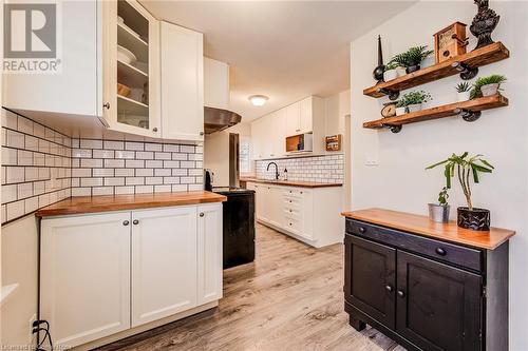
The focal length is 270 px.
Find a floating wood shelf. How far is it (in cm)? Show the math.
Position in the image: (442, 70)
Edge pixels: (364, 94), (507, 50)
Span in pixels = sqrt((507 - 364)^2 + (94 - 50)^2) = 150 px
True span: about 79.1 cm
Depth = focal length * true span / span in pixels = 270 * 79.1 / 150 = 142.4 cm
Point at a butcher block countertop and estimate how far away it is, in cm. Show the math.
Position in the image: (127, 201)
Edge pixels: (38, 210), (226, 197)
Span in pixels = sqrt((226 - 38)^2 + (210 - 197)^2) = 188 px
True span: about 107.9 cm
Depth = focal length * true span / span in pixels = 270 * 107.9 / 188 = 155.0 cm
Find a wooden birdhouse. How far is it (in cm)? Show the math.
Position in the image: (450, 42)
Edge pixels: (436, 62), (464, 24)
Span in pixels = sqrt((464 - 436)^2 + (62 - 24)^2) = 47 px
True span: about 25.4 cm
Depth = focal length * true span / span in pixels = 270 * 25.4 / 47 = 145.9 cm
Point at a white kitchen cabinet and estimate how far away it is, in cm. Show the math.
Position in the image: (127, 270)
Edge pixels: (40, 293), (220, 242)
Span in pixels = sqrt((220 - 40)^2 + (293 - 242)^2) = 187 px
True span: about 103.8 cm
Depth = focal length * true span / span in pixels = 270 * 103.8 / 187 = 149.9 cm
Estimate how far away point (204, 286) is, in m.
1.761
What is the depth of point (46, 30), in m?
1.165
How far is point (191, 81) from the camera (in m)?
2.013
